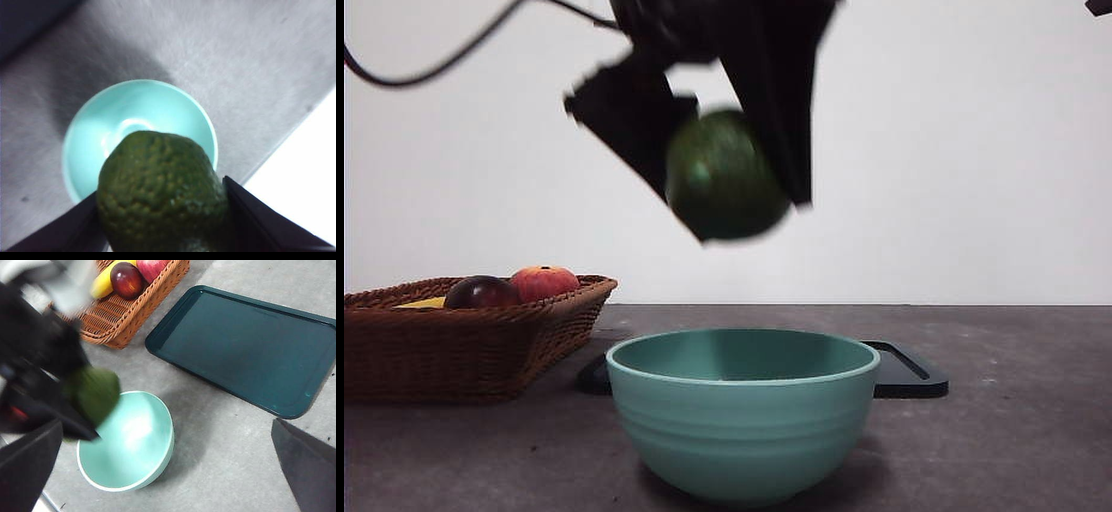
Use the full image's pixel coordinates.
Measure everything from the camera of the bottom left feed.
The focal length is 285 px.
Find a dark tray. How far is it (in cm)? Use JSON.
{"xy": [250, 350], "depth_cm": 41.2}
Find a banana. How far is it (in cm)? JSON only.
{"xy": [108, 274], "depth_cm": 55.3}
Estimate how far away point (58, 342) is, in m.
0.245
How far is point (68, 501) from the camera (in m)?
0.369
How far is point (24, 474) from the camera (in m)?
0.096
